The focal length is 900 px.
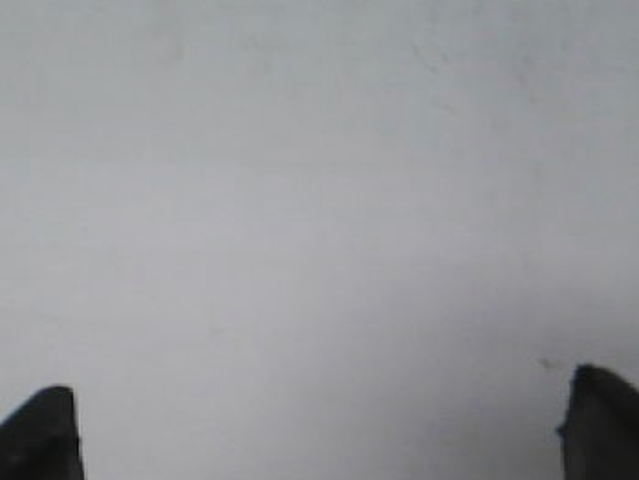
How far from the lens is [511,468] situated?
0.954 feet

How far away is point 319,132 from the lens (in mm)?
303

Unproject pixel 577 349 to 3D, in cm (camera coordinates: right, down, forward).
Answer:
(8.3, 3.5, 29.3)

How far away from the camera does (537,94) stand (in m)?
0.301

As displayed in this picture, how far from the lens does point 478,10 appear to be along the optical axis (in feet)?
1.000

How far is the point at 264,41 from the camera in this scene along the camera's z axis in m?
0.307

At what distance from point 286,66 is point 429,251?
0.260 ft

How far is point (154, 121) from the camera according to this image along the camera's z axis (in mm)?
306

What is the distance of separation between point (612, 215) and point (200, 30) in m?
0.152

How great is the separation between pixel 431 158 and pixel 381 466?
3.99 inches

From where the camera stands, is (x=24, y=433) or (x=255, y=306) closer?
(x=24, y=433)

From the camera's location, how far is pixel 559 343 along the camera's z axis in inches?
11.56

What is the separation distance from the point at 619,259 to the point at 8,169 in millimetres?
206

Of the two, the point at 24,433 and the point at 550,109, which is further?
the point at 550,109

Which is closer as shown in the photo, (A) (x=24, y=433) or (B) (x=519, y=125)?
(A) (x=24, y=433)

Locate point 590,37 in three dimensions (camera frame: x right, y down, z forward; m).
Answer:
(0.091, -0.068, 0.303)

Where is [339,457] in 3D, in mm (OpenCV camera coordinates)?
(6, 69, 293)

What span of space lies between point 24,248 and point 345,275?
0.354 feet

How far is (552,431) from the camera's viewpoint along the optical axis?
0.956ft

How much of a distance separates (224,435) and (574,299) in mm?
122

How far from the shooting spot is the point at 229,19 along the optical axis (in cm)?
30.8
